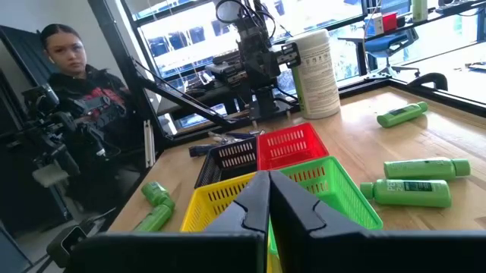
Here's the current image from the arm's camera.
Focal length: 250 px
Seen from the wrist camera, if the green bottle at (x=408, y=192) were carried over to a box held by the gripper, which way would the green bottle at (x=408, y=192) move, left or right? Left
With the gripper at the image centre, which of its sides is less likely to bump the green bottle at (x=408, y=192), right or left? Left
